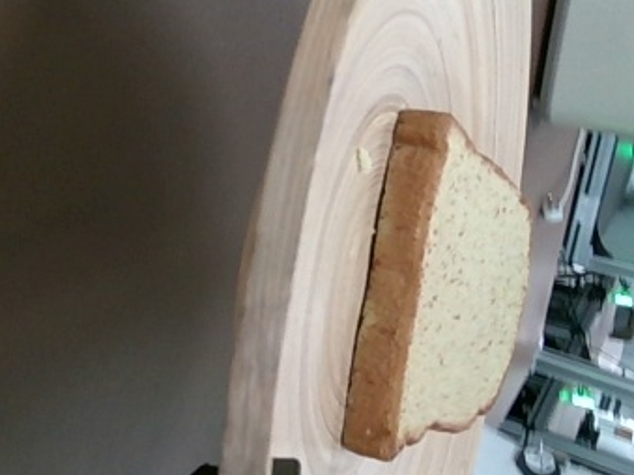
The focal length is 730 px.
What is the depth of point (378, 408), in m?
0.225
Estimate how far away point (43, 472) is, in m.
0.289
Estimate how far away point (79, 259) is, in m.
0.276
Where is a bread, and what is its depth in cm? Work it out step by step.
Location: (447, 283)
Edge pixels: (419, 439), (470, 144)
Apparent size = sqrt((470 - 419)^2 + (439 - 144)^2) = 299 px
Actual size ≈ 10.0 cm
Distance from the camera = focal length * actual size / apparent size = 730 * 10.0 / 299 = 24.4 cm
